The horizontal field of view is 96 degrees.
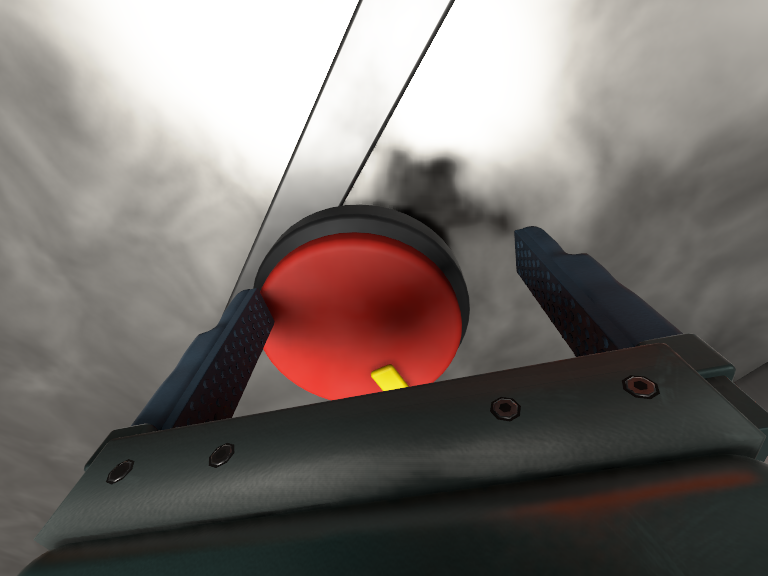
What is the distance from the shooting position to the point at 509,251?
0.18 metres

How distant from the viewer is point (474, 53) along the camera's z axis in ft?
0.44

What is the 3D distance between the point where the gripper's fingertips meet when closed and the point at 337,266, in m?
0.02

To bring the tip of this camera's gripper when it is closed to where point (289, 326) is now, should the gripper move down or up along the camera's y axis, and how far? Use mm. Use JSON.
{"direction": "down", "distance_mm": 22}

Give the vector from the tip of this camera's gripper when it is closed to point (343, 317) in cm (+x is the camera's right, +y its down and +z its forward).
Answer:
(-1.9, 1.7, 0.9)

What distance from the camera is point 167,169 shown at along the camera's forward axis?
162mm

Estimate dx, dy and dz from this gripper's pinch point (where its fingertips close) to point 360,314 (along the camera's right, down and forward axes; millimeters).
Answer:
(-11, 16, 8)

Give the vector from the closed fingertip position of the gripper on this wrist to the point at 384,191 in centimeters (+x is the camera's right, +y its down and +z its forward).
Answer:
(0.0, -4.2, 1.2)

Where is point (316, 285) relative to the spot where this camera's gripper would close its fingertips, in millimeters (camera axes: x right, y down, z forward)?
(-30, 3, 0)

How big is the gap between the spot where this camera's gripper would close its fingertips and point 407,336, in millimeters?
32

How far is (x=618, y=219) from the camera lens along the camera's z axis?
16.8 centimetres

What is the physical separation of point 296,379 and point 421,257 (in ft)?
0.31

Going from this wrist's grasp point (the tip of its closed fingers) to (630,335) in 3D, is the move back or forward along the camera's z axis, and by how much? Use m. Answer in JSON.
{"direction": "back", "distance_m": 0.073}

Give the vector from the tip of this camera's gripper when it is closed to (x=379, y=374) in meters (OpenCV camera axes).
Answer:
(-0.003, 0.047, 0.022)

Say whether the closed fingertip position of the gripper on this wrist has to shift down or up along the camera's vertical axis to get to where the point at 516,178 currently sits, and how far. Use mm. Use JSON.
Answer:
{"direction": "up", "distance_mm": 46}

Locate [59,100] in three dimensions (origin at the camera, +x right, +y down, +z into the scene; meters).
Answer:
(-0.138, -0.080, 0.149)

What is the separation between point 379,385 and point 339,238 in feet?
0.26

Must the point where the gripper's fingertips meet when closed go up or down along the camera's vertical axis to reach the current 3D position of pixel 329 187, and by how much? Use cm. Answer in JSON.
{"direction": "up", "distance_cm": 4.2}

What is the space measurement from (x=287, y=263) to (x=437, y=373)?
0.09 metres

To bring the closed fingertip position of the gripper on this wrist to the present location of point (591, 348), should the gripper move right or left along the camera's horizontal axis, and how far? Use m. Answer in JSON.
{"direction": "right", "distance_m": 0.053}
